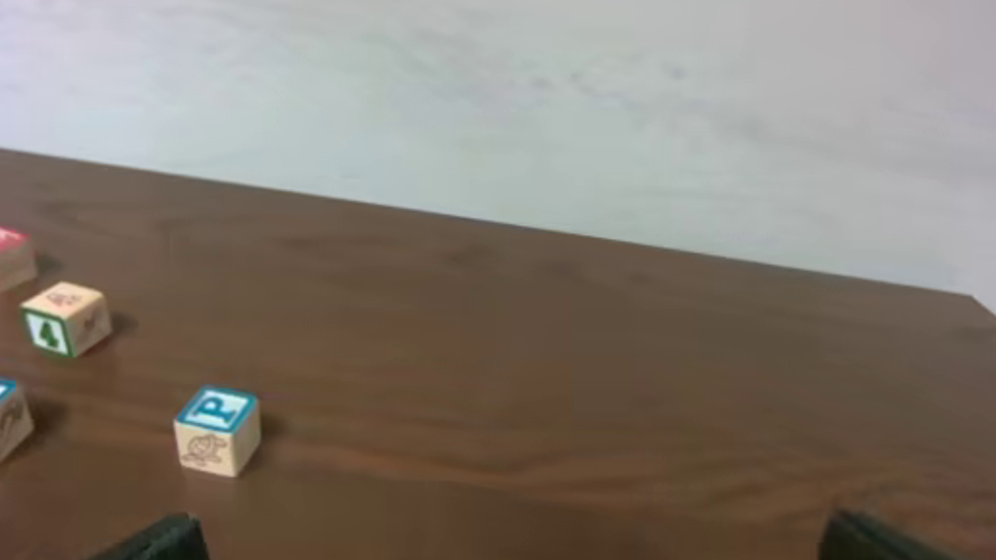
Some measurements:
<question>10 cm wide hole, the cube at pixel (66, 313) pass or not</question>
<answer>yes</answer>
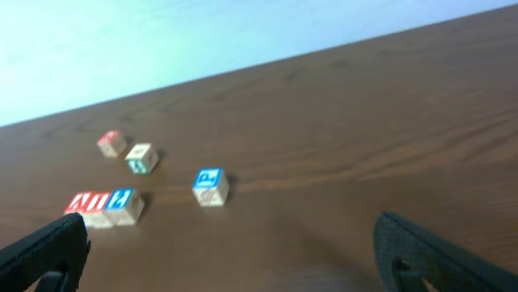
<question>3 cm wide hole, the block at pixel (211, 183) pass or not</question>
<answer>no</answer>
